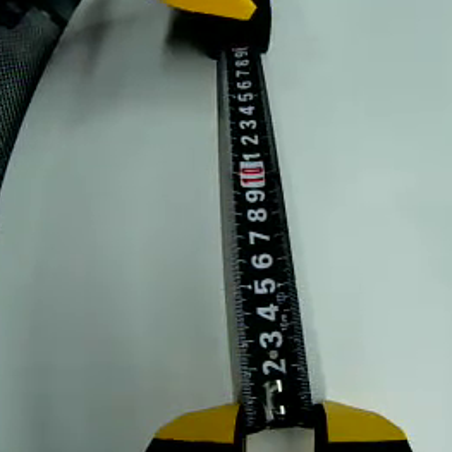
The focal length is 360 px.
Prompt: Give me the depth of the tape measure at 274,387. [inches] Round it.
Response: 4 inches

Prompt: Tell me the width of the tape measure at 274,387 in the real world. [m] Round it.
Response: 0.02 meters

